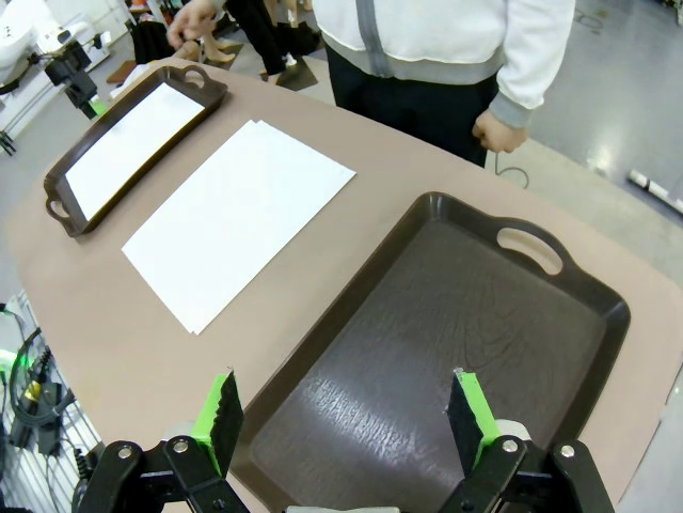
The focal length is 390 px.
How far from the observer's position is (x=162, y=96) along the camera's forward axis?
70.4 cm

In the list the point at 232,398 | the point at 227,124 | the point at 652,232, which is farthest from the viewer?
the point at 652,232

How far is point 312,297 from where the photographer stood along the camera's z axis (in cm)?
44.3

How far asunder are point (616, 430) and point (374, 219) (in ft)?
1.260

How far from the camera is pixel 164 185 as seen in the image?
578 millimetres

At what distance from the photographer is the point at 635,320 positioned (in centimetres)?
35.7

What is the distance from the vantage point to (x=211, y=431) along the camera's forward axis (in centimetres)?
10.6

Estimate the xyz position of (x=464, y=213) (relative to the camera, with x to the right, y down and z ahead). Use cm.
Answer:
(14.5, -6.0, 43.5)

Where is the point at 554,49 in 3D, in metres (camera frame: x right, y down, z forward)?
(0.292, -0.294, 0.411)

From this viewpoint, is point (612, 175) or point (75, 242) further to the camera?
point (612, 175)

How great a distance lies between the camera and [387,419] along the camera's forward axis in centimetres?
36.1

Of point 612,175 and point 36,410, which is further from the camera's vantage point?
point 612,175

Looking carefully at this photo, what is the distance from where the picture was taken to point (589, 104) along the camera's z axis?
1.730m

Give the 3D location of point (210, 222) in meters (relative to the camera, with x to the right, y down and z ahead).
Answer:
(-0.185, -0.059, 0.522)

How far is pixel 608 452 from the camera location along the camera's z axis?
30.1 cm

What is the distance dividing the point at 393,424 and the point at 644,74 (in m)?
2.887

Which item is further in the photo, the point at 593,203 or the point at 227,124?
the point at 593,203

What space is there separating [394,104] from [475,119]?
0.149 m

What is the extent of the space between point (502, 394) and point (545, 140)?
1715 millimetres

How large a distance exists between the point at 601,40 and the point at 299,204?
292.4 centimetres

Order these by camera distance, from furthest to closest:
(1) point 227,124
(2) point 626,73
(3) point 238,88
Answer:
(2) point 626,73
(3) point 238,88
(1) point 227,124

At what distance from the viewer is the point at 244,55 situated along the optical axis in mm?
2313

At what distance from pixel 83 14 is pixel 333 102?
9.119 feet
